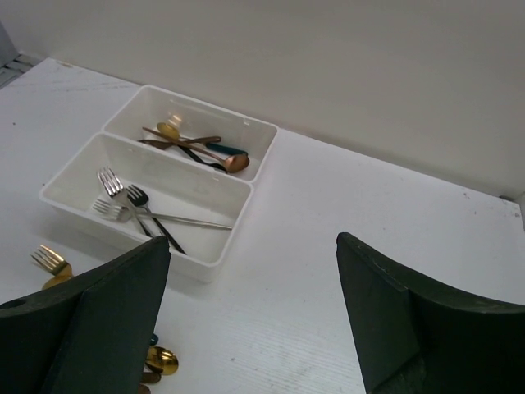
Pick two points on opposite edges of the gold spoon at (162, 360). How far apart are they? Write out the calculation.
True span ~ 2.8 cm
Endpoints: (159, 372), (166, 349)
Apparent span = sqrt((166 - 159)**2 + (372 - 349)**2) = 24 px
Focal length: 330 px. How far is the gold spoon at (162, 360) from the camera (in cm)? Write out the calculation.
Distance = focal length * true span / apparent span = 330 * 2.8 / 24 = 38.5 cm
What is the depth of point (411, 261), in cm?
54.0
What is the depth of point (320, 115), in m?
0.648
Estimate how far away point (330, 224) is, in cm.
56.7
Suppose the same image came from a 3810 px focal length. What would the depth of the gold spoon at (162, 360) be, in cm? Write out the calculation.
Distance = focal length * true span / apparent span = 3810 * 2.8 / 24 = 444.5 cm
